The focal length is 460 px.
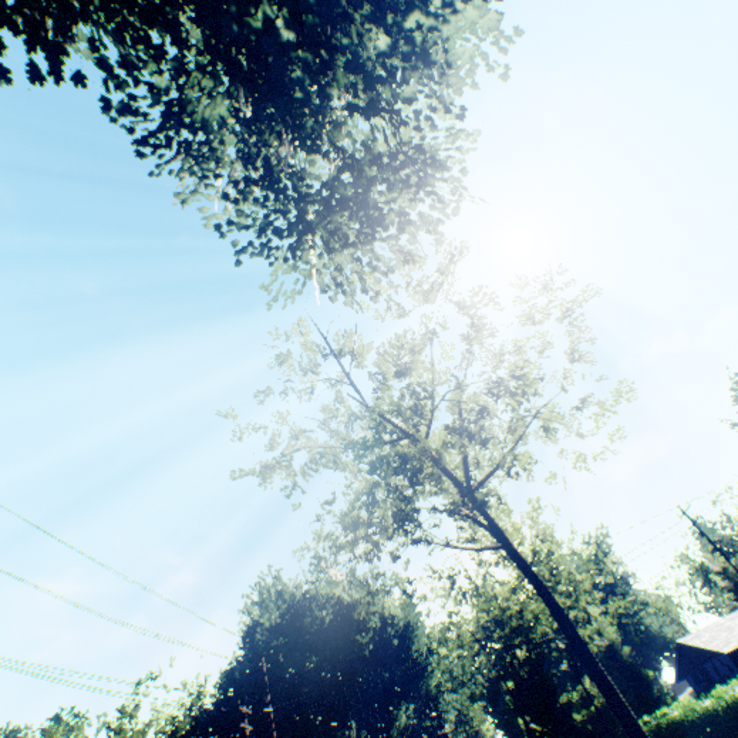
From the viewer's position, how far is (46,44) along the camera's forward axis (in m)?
9.94

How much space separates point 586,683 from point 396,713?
23807 mm

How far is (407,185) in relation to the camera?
15412 mm

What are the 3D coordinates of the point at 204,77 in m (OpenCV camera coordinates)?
(-6.43, -11.39, 17.76)

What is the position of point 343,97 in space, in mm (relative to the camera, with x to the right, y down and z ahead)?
(-1163, -12410, 20730)

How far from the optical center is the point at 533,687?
52.6 meters

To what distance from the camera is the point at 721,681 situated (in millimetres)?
36834

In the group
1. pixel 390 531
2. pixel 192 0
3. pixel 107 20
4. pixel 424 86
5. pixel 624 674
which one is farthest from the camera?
pixel 624 674

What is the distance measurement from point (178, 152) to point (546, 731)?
207 feet

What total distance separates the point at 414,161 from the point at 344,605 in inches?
2405

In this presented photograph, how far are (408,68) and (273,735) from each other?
29.3m

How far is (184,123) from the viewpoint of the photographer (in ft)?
58.5

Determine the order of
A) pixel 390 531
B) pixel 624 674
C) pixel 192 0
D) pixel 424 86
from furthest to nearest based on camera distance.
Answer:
1. pixel 624 674
2. pixel 390 531
3. pixel 424 86
4. pixel 192 0

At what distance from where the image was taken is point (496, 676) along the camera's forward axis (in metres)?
40.9

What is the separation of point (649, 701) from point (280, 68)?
8077 centimetres

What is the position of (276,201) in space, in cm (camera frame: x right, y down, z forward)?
(-288, -523, 1418)

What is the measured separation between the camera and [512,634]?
41.5 meters

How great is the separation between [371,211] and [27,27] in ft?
31.6

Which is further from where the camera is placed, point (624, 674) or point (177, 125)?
point (624, 674)

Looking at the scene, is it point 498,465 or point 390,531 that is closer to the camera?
point 498,465

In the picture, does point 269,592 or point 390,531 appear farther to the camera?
point 269,592

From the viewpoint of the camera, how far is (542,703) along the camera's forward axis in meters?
52.4

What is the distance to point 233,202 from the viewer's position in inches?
550
